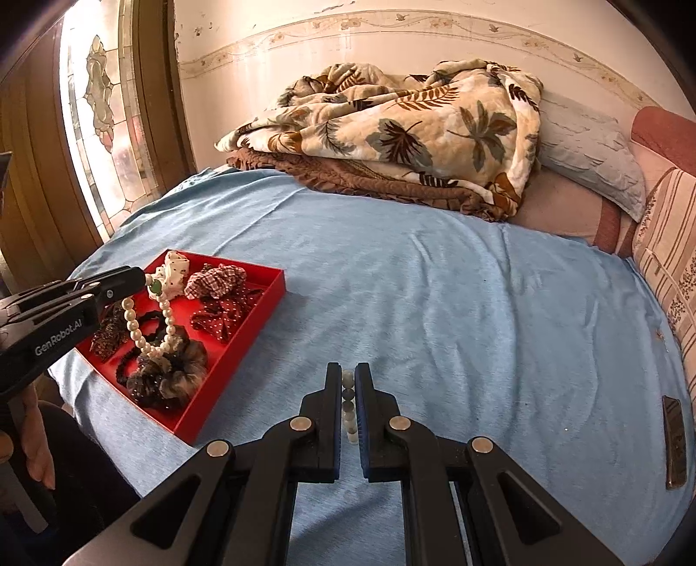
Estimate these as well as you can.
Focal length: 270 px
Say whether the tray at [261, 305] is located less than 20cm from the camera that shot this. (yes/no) No
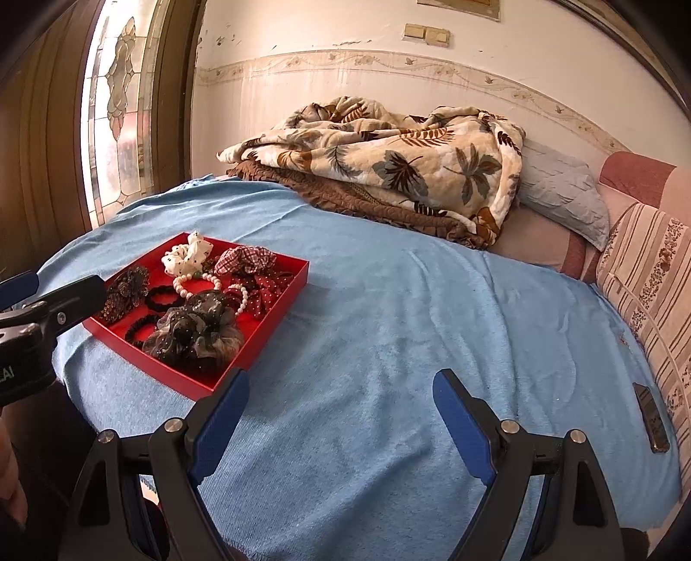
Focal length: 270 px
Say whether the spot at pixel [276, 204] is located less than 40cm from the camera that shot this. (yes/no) No
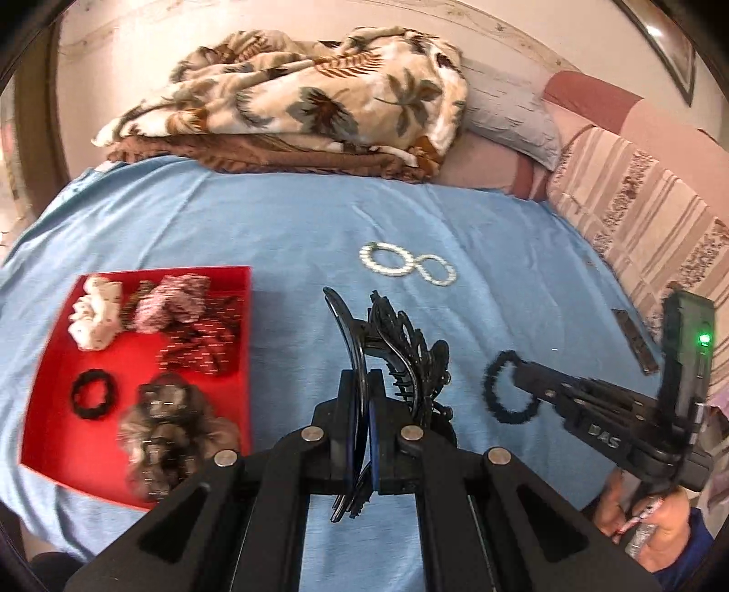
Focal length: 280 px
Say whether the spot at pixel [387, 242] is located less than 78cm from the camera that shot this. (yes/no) Yes
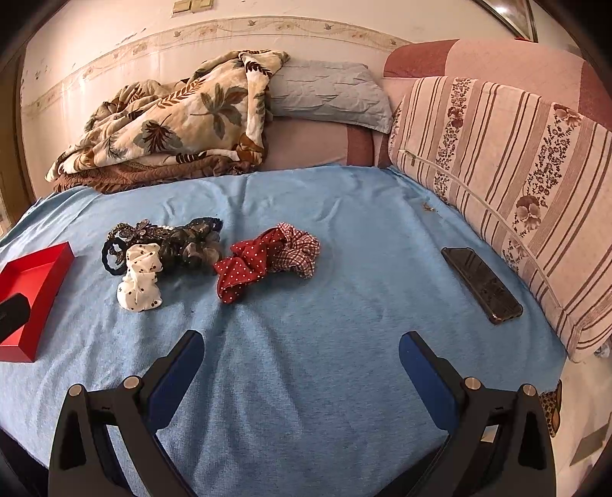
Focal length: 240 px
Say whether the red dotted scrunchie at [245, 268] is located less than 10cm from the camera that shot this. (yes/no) No
